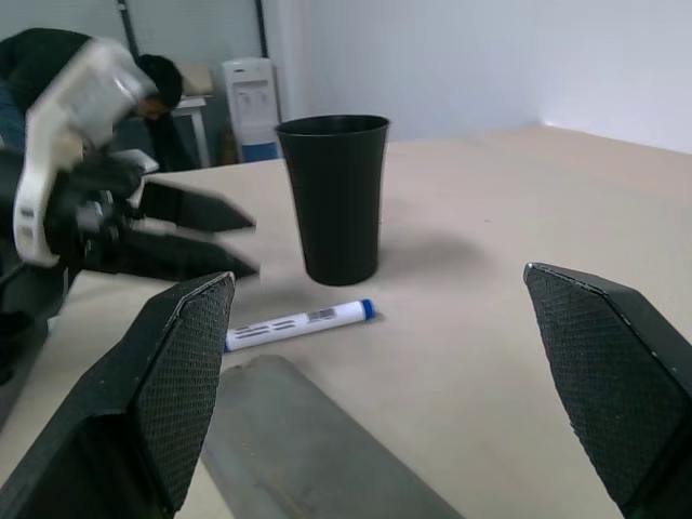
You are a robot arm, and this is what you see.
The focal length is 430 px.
**What's the straight distance from the surface at (41,213) over to the surface at (142,71)?**
9.5 cm

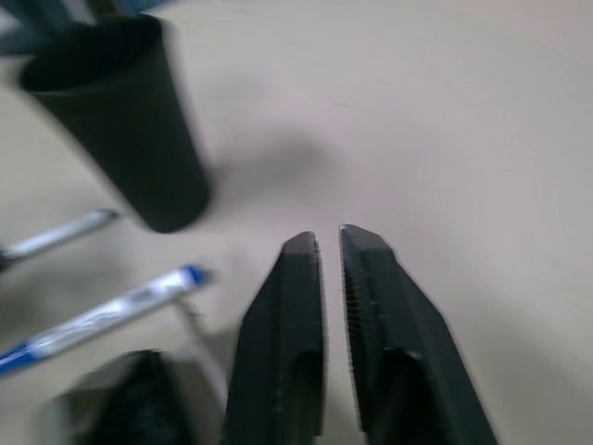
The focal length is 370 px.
**What's the straight distance from the surface at (135,215) over to the surface at (17,252)?**
9.9 cm

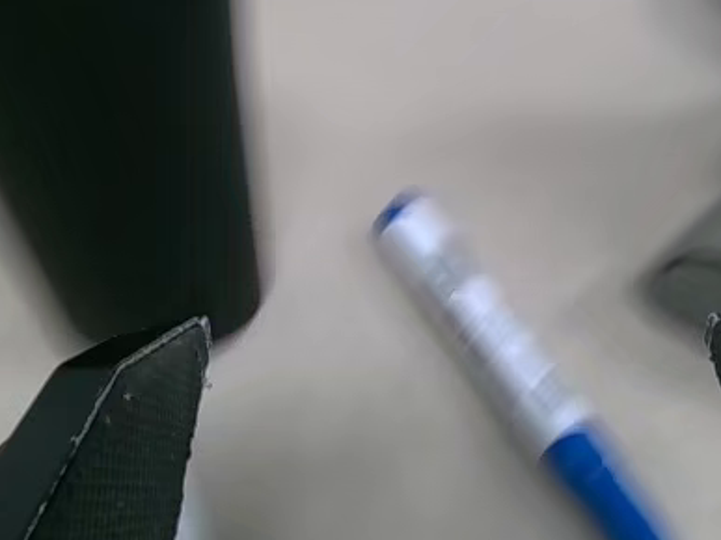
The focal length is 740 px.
**What's the straight distance from the surface at (569,313) over to the surface at (244,148)?**
9.9 cm

